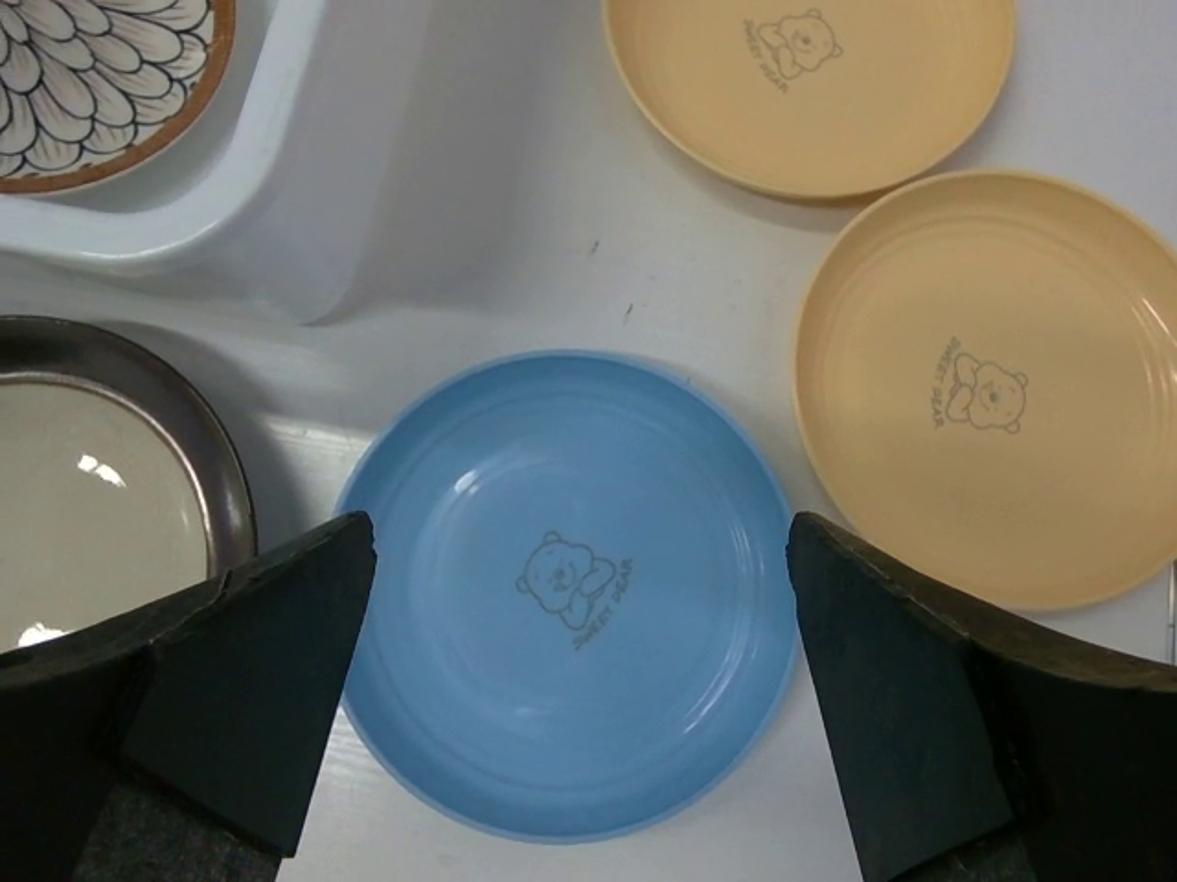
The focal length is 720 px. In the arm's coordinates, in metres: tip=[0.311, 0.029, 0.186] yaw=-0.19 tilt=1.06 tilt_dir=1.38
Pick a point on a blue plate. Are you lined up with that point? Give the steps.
Blue plate: pixel (578, 644)
Going straight down, the gripper lands at: (592, 552)
Error right in the picture ~ -0.006 m
Error up in the picture ~ -0.039 m
Picture right, in the arm's axes = (cos(yaw), sin(yaw)) = (cos(-0.19), sin(-0.19)) = (0.982, -0.189)
Picture up, in the arm's axes = (-sin(yaw), cos(yaw)) = (0.189, 0.982)
Move = error right * picture right + error up * picture up = -0.006 * (0.982, -0.189) + (-0.039) * (0.189, 0.982) = (-0.013, -0.037) m
Goal = tip + move = (0.311, 0.029) + (-0.013, -0.037) = (0.298, -0.008) m
Length of the move = sqrt((-0.013)**2 + (-0.037)**2) = 0.039 m
Lined up (within 0.02 m)? 0.039 >= 0.02, so no
